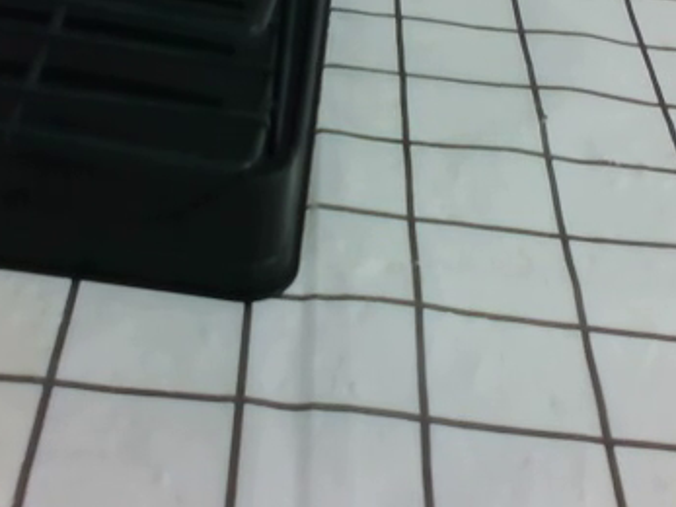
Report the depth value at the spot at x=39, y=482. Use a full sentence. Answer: The camera sees the spot at x=39, y=482 at a depth of 0.306m.
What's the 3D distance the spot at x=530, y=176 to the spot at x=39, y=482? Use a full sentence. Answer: A straight line from the spot at x=530, y=176 to the spot at x=39, y=482 would be 0.209m long.
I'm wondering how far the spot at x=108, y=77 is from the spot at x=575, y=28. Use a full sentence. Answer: A straight line from the spot at x=575, y=28 to the spot at x=108, y=77 would be 0.227m long.
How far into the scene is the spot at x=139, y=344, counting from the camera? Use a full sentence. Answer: From where the picture was taken, the spot at x=139, y=344 is about 0.342m away.
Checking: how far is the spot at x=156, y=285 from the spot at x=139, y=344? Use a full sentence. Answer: The segment joining the spot at x=156, y=285 and the spot at x=139, y=344 has a length of 0.023m.
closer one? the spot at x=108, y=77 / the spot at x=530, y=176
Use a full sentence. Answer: Looking at the spot at x=108, y=77 and the spot at x=530, y=176, what sits nearer the lens is the spot at x=108, y=77.
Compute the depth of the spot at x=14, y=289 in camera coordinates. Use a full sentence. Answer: The camera sees the spot at x=14, y=289 at a depth of 0.349m.
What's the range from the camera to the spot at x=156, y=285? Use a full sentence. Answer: The z-distance from the camera to the spot at x=156, y=285 is 0.358m.
